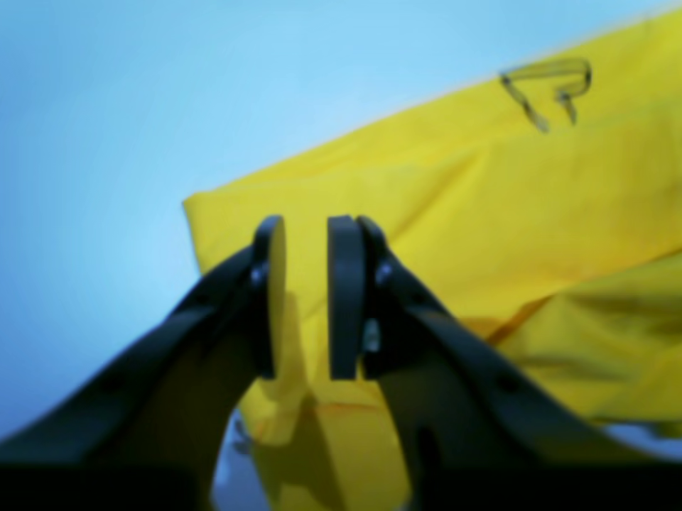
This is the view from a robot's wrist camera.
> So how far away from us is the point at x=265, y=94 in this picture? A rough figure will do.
From the lens, the point at x=265, y=94 is about 0.21 meters away.
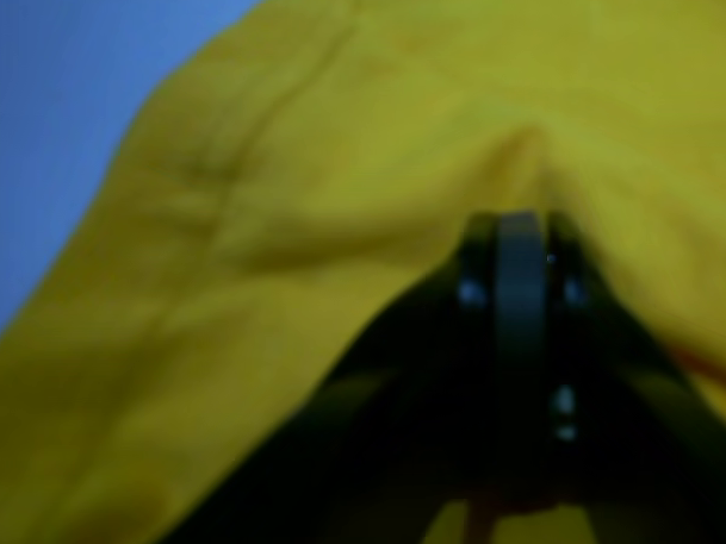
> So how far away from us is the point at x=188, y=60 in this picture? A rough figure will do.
From the lens, the point at x=188, y=60 is about 0.16 meters away.
